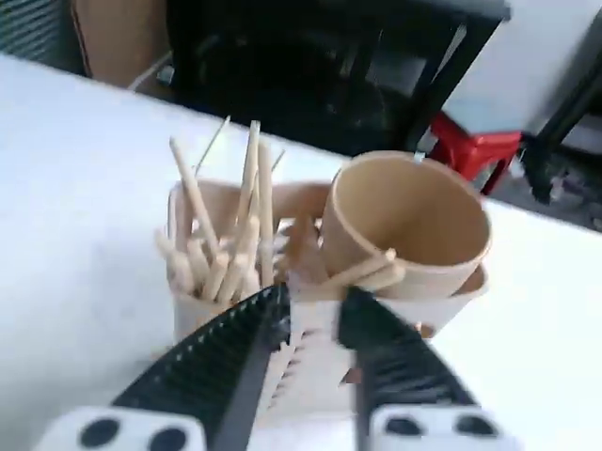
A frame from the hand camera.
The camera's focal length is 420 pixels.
Q: Would you say the point at [38, 232] sits under 23cm away from the camera?
[a] No
[b] Yes
A: [a] No
Q: Given 400cm, is the point at [529, 164] nearer the camera than that?
[a] No
[b] Yes
A: [b] Yes
Q: How far does the point at [151, 375] lie from the point of view of this shot?
[a] 56.9cm
[b] 30.8cm
[c] 16.7cm
[d] 9.1cm
A: [d] 9.1cm
Q: Camera distance of the point at [582, 250]?
[a] 51.6cm
[b] 24.3cm
[c] 5.4cm
[d] 11.4cm
A: [a] 51.6cm
Q: Depth check: which is nearer the camera, the point at [518, 91] or the point at [329, 79]?
[a] the point at [518, 91]
[b] the point at [329, 79]
A: [b] the point at [329, 79]
Q: Give the 3D distance separating the point at [518, 91] and the point at [151, 375].
[a] 99.3cm
[b] 157.6cm
[c] 250.1cm
[d] 396.9cm
A: [c] 250.1cm
Q: Tell me the distance between the camera and the point at [483, 117].
[a] 17.3cm
[b] 34.9cm
[c] 142.3cm
[d] 70.5cm
A: [c] 142.3cm
